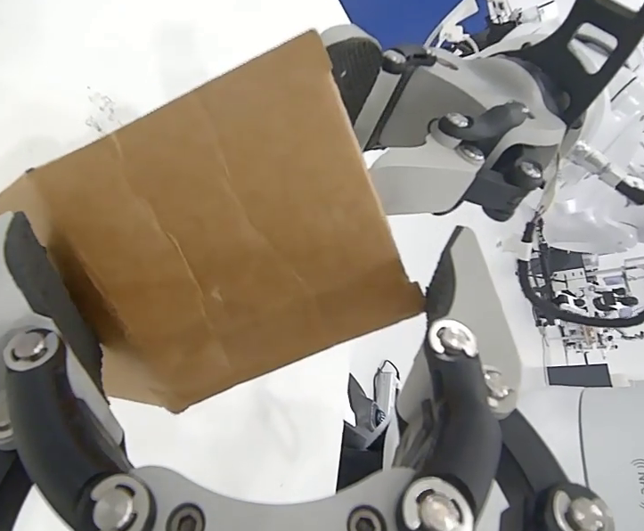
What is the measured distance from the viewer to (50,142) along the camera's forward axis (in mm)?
177

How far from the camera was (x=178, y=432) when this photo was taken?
21.7 cm

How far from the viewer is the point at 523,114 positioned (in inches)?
6.33

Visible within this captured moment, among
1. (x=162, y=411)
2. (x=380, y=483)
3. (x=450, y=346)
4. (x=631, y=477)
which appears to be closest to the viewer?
(x=380, y=483)

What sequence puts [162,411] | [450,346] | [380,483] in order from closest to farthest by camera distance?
[380,483], [450,346], [162,411]

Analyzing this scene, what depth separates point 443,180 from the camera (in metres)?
0.146

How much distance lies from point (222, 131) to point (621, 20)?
0.189 meters

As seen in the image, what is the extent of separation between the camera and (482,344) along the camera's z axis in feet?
0.307

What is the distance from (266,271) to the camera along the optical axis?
0.366 feet

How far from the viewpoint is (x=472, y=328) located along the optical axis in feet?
0.314

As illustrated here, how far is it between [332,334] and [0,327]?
0.080 m

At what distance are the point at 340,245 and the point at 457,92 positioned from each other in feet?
0.323

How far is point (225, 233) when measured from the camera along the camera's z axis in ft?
0.344

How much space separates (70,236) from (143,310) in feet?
0.088

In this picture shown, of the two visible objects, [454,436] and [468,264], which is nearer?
[454,436]

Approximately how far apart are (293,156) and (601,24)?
0.582 ft

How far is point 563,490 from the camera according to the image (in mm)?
78

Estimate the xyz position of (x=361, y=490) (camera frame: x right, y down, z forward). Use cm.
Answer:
(0.6, 3.3, 6.5)

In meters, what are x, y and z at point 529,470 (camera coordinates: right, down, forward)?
(0.037, 0.037, 0.082)

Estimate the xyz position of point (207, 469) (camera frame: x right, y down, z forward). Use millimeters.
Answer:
(-61, 109, 230)

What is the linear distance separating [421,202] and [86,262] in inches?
4.27

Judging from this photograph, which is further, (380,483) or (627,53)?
(627,53)
